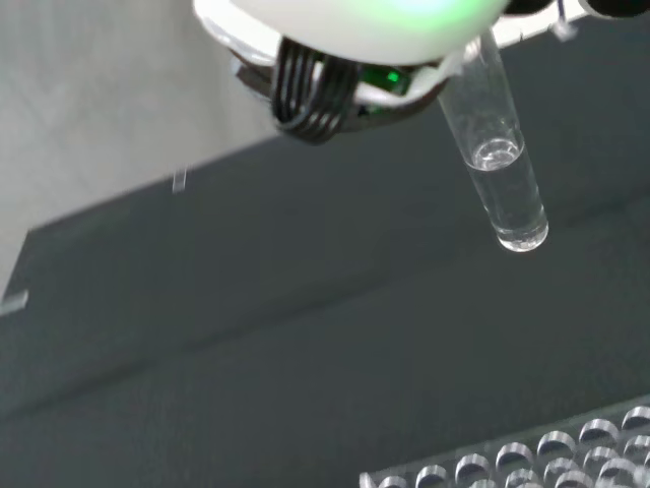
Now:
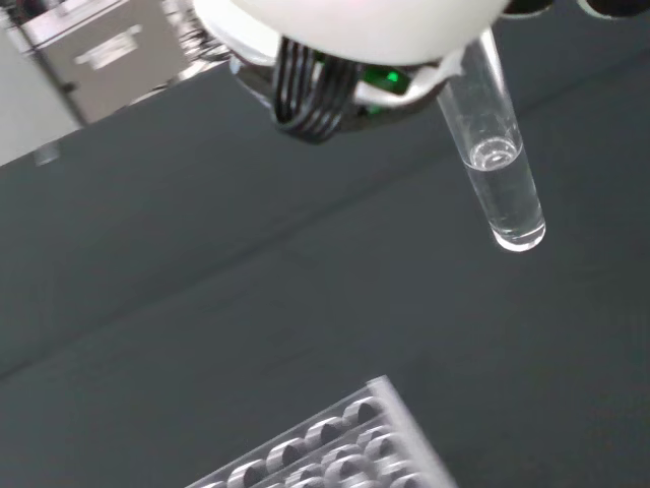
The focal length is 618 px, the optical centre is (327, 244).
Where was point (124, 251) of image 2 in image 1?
[445, 202]
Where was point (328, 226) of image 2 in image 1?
out of view
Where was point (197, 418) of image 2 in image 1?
[540, 365]
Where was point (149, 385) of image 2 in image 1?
[486, 327]
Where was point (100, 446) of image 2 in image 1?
[442, 373]
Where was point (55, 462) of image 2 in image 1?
[399, 379]
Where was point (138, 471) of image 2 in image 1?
[483, 402]
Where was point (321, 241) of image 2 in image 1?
out of view
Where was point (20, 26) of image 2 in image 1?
out of view
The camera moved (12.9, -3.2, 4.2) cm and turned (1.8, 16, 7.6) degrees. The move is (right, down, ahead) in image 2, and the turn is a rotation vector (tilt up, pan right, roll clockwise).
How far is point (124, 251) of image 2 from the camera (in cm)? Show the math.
Match in image 1: (445, 202)
Lens distortion: small
Without the rotation = (445, 202) rotated by (-1.8, -16, -7.6) degrees = (266, 218)
Disparity in x = 266 - 124 = 142 px
Pixels from centre = 266 - 327 = -61 px
Depth = (focal length * move right - pixels from centre * move ahead) / disparity = (618 * 12.9 - (-61) * 4.2) / 142 = (7972.2 - (-256.2)) / 142 = 8228.4 / 142 = 57.9 cm
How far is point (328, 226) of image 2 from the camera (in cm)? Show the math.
Match in image 1: out of view, so can't triangulate
Estimated depth ≈ 54.9 cm
